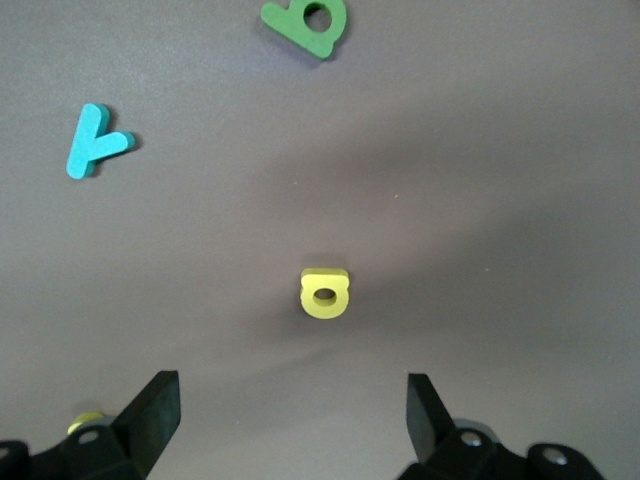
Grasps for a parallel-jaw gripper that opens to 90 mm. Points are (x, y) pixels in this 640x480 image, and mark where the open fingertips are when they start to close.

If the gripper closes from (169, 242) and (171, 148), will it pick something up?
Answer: No

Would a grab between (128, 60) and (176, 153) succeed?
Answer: No

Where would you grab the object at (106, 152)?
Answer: [[90, 87], [99, 190]]

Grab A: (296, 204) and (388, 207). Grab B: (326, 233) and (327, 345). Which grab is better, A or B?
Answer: B

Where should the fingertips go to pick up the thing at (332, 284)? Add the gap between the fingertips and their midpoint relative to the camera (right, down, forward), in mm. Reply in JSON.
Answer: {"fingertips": [[281, 292], [367, 292]], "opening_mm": 45, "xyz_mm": [1, 26, 201]}

